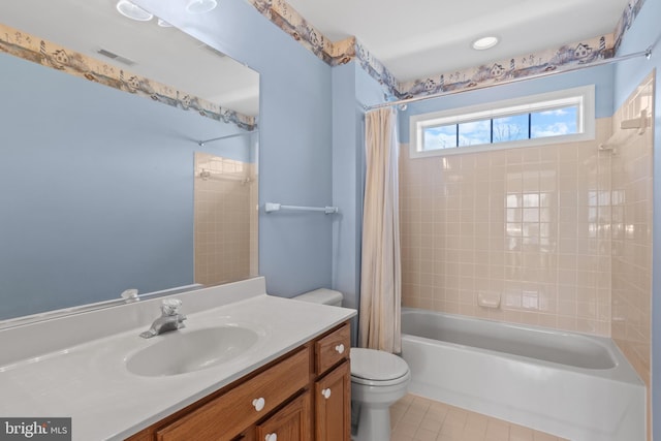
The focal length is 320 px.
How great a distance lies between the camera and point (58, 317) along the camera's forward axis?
99 cm

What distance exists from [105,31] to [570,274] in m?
3.07

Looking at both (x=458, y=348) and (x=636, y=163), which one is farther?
(x=458, y=348)

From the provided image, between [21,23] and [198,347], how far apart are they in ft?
3.84

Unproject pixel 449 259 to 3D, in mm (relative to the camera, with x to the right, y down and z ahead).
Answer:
(1054, 347, 2809)

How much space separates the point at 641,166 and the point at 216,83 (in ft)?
7.25

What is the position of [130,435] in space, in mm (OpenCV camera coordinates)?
(-394, 424, 627)

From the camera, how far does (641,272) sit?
1.64 m

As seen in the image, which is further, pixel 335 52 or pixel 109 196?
pixel 335 52

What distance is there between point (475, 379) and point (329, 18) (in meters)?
2.53

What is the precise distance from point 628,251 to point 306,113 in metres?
2.13

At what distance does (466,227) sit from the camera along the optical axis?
2.73m

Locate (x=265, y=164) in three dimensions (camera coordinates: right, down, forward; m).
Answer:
(-0.37, -0.32, 1.81)

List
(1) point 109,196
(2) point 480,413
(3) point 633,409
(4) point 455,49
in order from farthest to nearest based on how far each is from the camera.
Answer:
(4) point 455,49
(2) point 480,413
(3) point 633,409
(1) point 109,196

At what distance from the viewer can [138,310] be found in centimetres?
118

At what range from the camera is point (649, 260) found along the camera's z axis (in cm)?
154

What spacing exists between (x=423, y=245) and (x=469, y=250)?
0.39 m

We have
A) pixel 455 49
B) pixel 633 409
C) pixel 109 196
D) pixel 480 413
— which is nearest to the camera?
pixel 109 196

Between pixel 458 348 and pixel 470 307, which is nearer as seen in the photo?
pixel 458 348

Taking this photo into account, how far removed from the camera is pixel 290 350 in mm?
1065

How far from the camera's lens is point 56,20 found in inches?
40.1

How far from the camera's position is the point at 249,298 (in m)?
1.64

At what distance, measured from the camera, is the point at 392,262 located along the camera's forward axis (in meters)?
2.28
